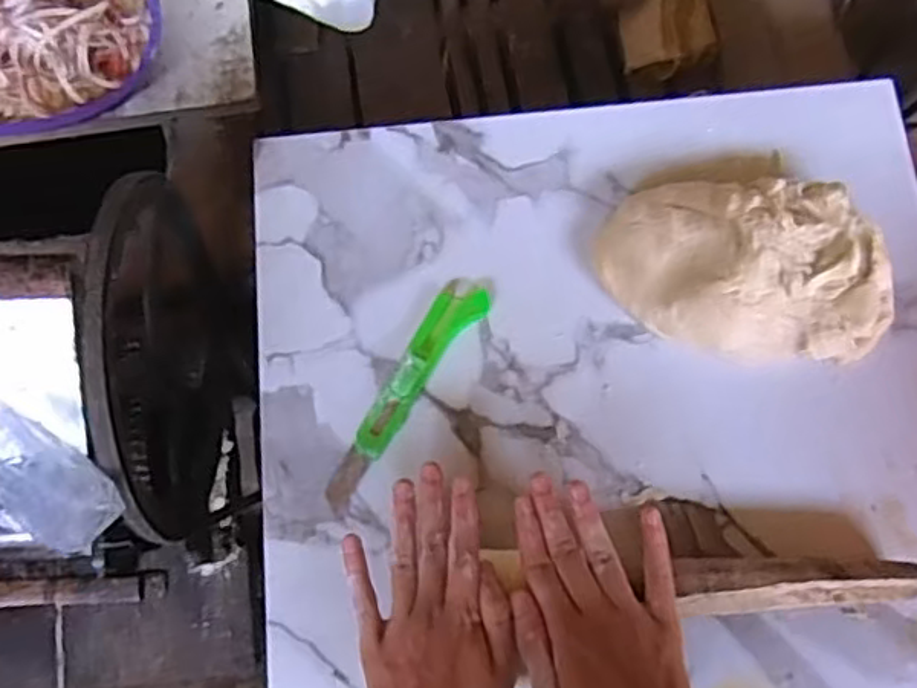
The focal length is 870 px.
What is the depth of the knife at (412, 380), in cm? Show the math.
Edges: (482, 281), (325, 493)
True span parallel to the image plane ≈ 18.6 cm
Apparent span = sqrt((482 - 325)^2 + (493 - 281)^2) = 264 px
Depth = focal length * true span / apparent span = 870 * 18.6 / 264 = 61.3 cm
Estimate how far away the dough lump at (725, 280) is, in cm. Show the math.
Edges: (592, 261), (891, 266)
True span parallel to the image plane ≈ 20.9 cm
Apparent span = sqrt((891 - 592)^2 + (266 - 261)^2) = 299 px
Depth = focal length * true span / apparent span = 870 * 20.9 / 299 = 60.8 cm
